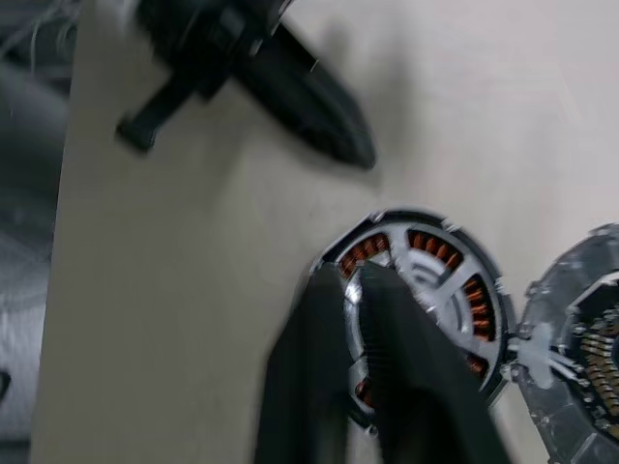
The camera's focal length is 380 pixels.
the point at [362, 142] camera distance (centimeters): 18.0
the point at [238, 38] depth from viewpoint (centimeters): 14.7
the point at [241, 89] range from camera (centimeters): 18.0
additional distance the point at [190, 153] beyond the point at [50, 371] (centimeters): 2.9
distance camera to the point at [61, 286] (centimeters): 14.5
